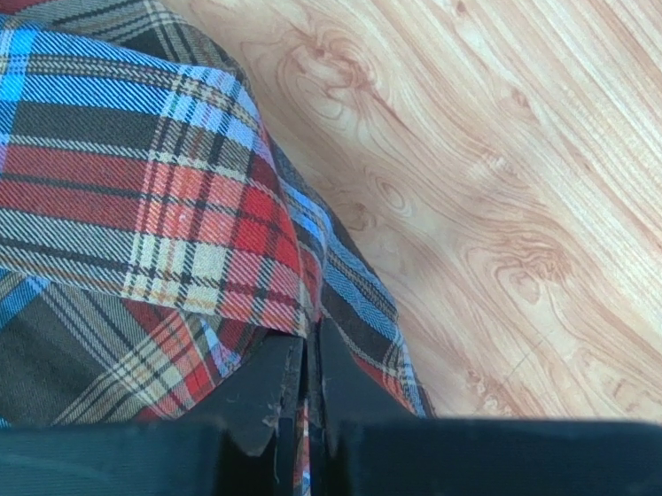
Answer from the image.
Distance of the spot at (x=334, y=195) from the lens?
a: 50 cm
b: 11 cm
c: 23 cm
c
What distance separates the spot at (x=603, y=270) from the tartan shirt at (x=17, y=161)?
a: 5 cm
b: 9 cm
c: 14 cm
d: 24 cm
d
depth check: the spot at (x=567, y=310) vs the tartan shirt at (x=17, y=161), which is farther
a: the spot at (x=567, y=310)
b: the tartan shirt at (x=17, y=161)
a
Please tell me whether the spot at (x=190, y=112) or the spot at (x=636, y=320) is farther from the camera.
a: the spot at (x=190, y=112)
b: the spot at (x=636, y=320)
b
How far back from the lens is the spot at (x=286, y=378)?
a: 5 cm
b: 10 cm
b
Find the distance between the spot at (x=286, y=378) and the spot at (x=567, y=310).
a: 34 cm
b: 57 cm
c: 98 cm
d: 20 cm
d
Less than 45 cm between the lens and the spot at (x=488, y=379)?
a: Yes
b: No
a
